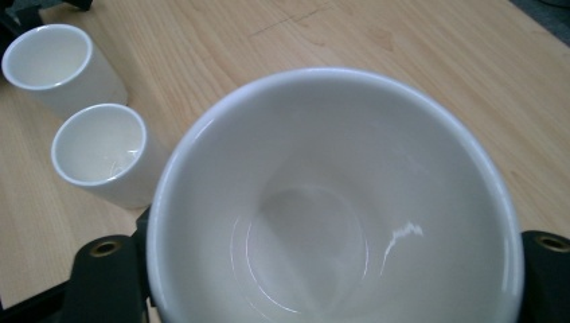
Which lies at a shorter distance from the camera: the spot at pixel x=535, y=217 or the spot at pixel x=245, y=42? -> spot at pixel x=535, y=217
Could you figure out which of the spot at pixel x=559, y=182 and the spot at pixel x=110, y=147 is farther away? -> spot at pixel x=559, y=182
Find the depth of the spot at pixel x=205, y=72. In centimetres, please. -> 30.3
